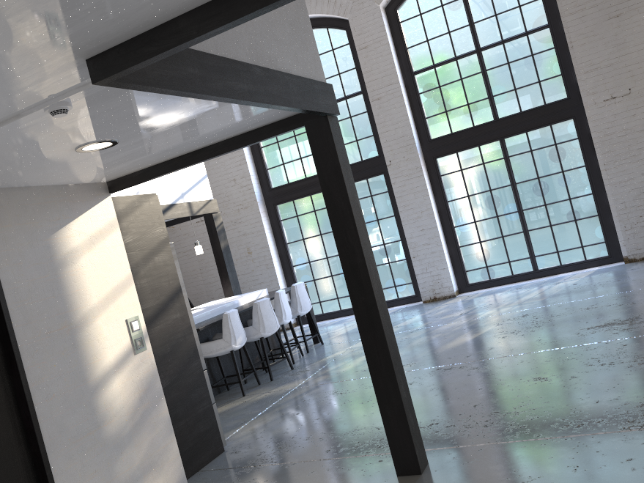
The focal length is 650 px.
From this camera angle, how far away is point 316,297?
457 inches

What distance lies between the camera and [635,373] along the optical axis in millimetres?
4616

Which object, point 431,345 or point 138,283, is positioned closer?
point 138,283

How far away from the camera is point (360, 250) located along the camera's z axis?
3833mm

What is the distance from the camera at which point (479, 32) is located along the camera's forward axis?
9919 mm

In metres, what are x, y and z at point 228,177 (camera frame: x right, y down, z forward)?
(-1.68, -1.15, 11.66)

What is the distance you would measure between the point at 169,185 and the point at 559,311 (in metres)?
5.12

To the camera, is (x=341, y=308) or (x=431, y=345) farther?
(x=341, y=308)

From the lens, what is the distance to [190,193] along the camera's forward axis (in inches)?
356

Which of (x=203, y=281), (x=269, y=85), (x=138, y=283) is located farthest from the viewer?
(x=203, y=281)

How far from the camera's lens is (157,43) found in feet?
6.59

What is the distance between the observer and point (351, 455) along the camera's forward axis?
14.7ft

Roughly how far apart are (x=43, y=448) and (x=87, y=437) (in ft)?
1.13

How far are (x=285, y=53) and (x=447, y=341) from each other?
4.56 meters

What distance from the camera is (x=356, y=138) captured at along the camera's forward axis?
35.8ft

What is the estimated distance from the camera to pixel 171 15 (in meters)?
1.95

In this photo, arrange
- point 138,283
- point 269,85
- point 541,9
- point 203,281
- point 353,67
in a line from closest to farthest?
point 269,85 < point 138,283 < point 541,9 < point 353,67 < point 203,281

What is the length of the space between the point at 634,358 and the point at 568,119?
214 inches

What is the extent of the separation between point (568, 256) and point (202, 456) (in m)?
6.78

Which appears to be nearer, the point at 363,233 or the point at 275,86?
the point at 275,86

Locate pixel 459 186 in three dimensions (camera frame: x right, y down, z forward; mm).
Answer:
(2190, -874, 10328)

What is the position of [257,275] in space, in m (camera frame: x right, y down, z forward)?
(-1.16, 0.62, 11.66)

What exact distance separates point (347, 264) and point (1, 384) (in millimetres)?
2086
